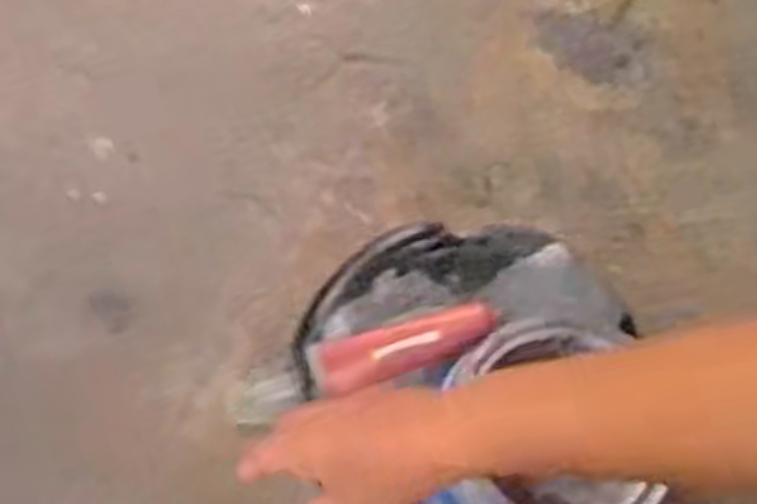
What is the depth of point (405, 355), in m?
1.020
